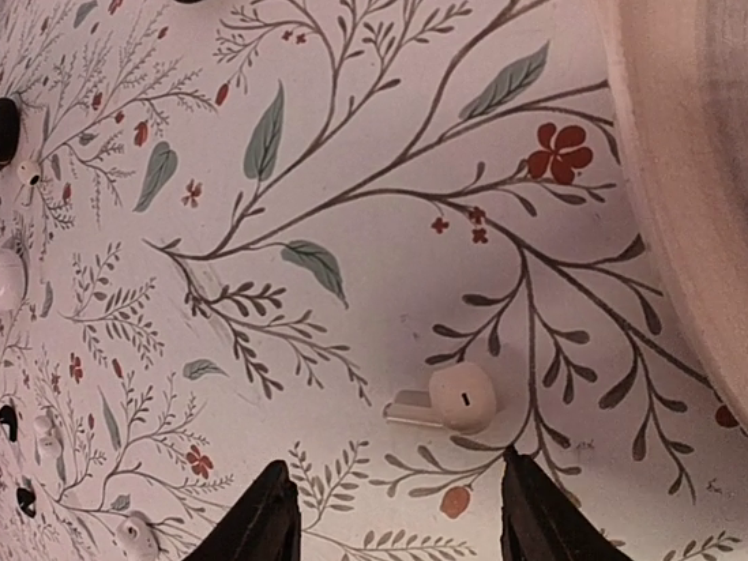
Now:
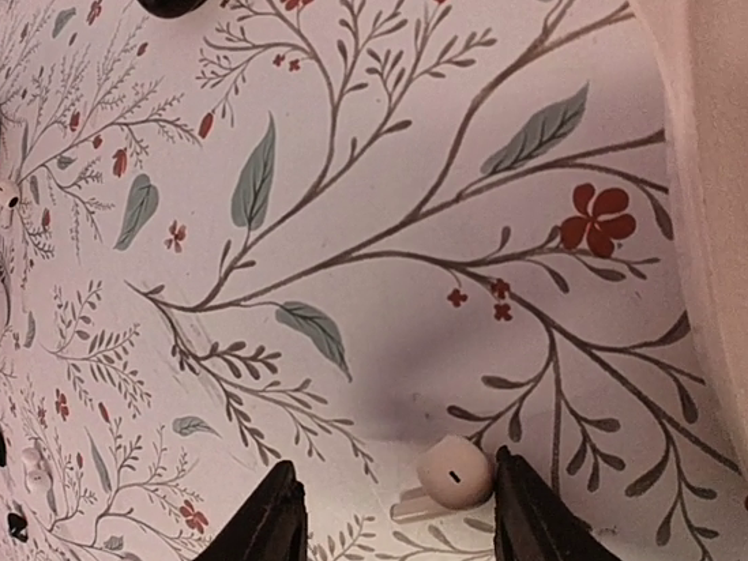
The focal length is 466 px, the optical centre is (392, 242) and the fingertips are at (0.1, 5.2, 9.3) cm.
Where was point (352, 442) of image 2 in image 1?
[348, 367]
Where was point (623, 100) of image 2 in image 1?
[578, 53]
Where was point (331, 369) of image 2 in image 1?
[330, 299]
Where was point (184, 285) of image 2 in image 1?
[199, 236]
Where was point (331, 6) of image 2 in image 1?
out of view
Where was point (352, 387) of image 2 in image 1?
[348, 314]
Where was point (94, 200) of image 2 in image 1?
[115, 170]
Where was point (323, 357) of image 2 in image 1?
[323, 288]
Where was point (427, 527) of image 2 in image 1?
[416, 447]
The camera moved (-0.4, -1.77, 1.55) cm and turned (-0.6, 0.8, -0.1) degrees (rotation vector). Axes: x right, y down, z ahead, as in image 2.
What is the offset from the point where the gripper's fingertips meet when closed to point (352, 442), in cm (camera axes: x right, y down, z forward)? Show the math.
Same point in image 1: (348, 367)
Lens distortion: too large to triangulate
Depth ≈ 11.1 cm
Right of the camera ≈ -1.0 cm
Down from the camera ≈ 5.1 cm
Offset = (right, down, depth) - fingertips = (-1.0, 5.1, 11.1) - (0.1, 5.2, 9.3) = (-1.1, -0.1, 1.8) cm
If I closed now, would that point be between the fingertips? no
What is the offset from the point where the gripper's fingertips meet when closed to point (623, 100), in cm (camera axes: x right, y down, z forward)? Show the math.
Same point in image 1: (578, 53)
Lens distortion: too large to triangulate
Depth ≈ 8.7 cm
Right of the camera ≈ 4.9 cm
Down from the camera ≈ -3.0 cm
Offset = (right, down, depth) - fingertips = (4.9, -3.0, 8.7) - (0.1, 5.2, 9.3) = (4.8, -8.2, -0.6) cm
If I closed now, would that point be between the fingertips? no
